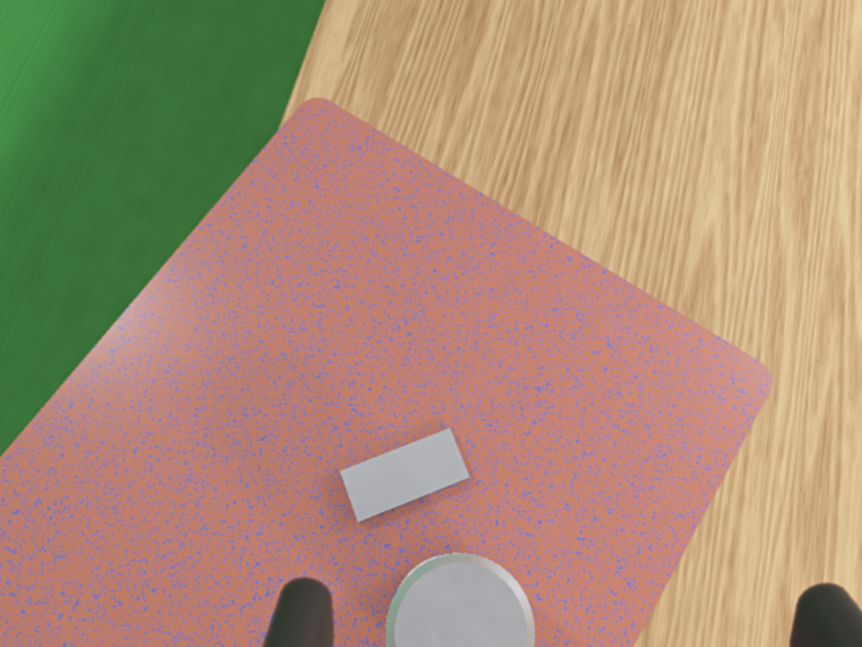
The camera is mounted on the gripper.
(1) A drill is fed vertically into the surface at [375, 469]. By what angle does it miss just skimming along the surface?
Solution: approximately 90 degrees
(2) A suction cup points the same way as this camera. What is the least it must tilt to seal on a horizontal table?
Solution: approximately 18 degrees
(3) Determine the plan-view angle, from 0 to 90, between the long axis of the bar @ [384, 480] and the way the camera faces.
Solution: approximately 65 degrees
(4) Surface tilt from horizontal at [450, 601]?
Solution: approximately 0 degrees
